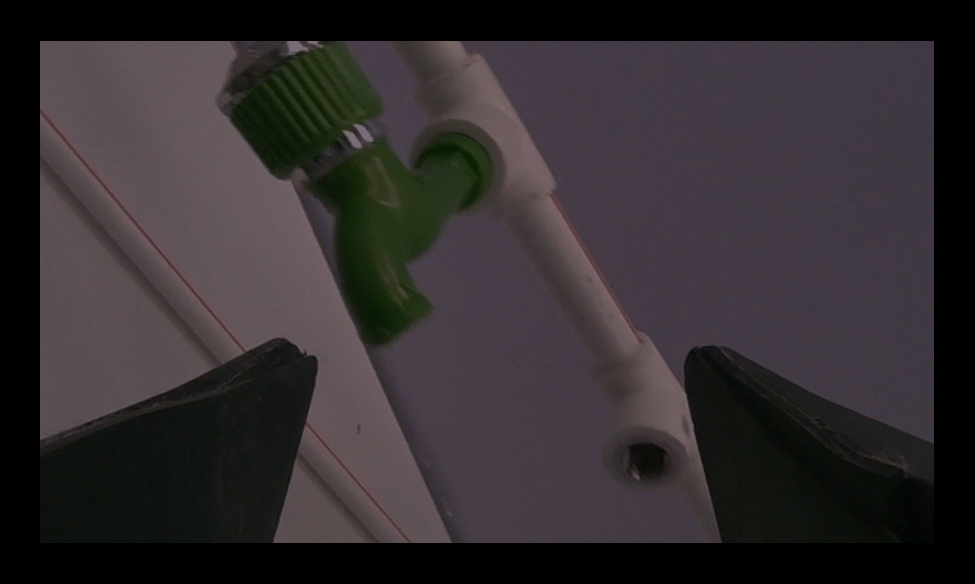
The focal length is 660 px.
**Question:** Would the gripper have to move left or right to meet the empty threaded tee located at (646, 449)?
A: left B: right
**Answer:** B

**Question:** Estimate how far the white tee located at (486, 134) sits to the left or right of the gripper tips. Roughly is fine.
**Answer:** 6 mm to the left

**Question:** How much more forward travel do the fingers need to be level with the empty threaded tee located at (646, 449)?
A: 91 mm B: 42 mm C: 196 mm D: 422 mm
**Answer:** B

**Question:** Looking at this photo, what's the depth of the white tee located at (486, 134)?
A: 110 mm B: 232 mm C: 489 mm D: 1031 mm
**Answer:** B

